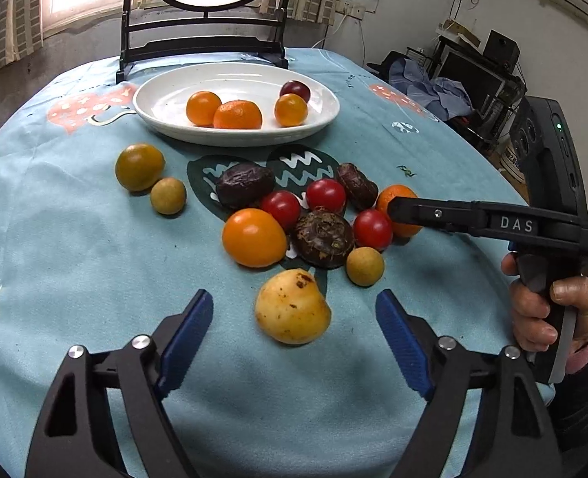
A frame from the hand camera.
(1) How far off is the point at (98,257) from whoever took this picture?
Solution: Roughly 131 mm from the viewpoint.
(2) What depth would a depth sensor at the camera report for the point at (237,117)?
Solution: Roughly 197 mm.
(3) Find the distance between the point at (128,336) and the camera.
Solution: That's 109 mm.
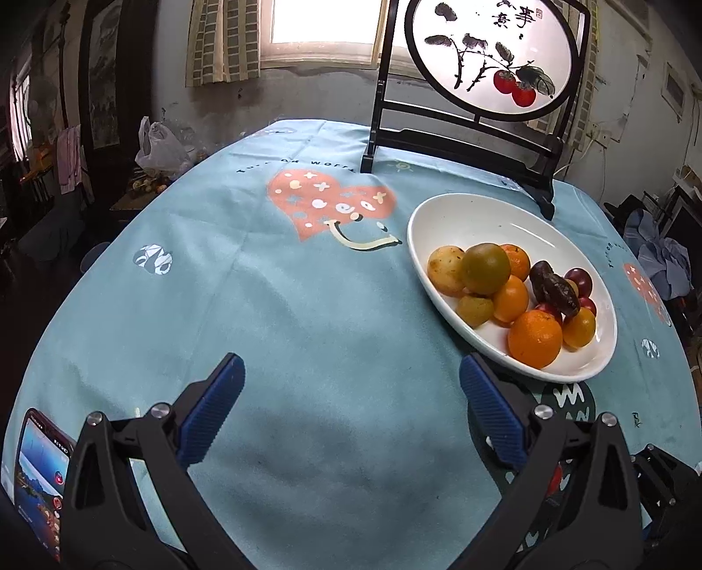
(4) How far off is the point at (330,182) from whoever took this picture?
Solution: Roughly 331 mm from the viewpoint.
(5) What depth would a depth sensor at the camera report for the point at (455,285)?
Solution: Roughly 203 mm.
(6) Find the distance between the point at (484,450) and the camera.
Solution: That's 135 mm.
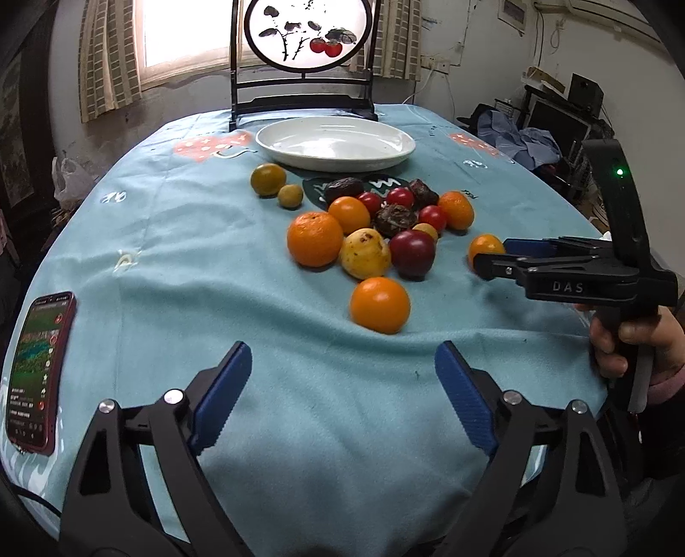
(7) How far off is the point at (350,384) from whoever took this picture?
Solution: Roughly 142 mm from the viewpoint.
(8) What depth would a depth sensor at the camera report for the point at (247,302)?
Solution: Roughly 168 mm.
(9) Find the distance between the point at (285,52) and the camera.
Solution: That's 458 mm.
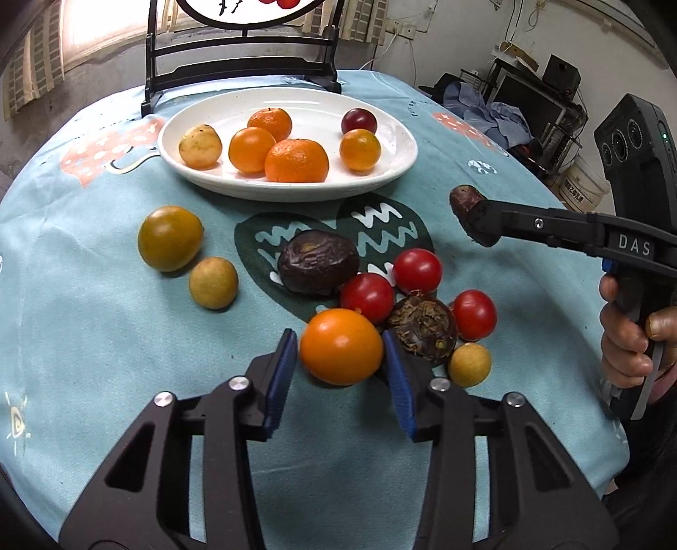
(10) How far off is the point at (390,379) from whoever took this picture?
Solution: Roughly 100 mm from the viewpoint.
(11) What depth would a depth sensor at the camera report for the point at (337,194)?
Solution: Roughly 167 mm.
(12) Find the distance between the point at (323,214) and the camera.
Solution: That's 189 mm.
